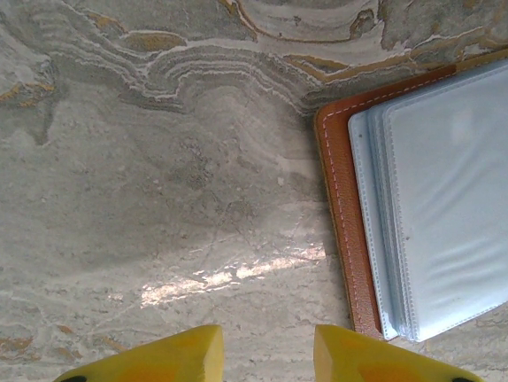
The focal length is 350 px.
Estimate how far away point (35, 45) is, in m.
0.090
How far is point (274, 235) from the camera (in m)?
0.126
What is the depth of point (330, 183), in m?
0.118
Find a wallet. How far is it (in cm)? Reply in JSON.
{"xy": [429, 159], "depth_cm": 11.4}
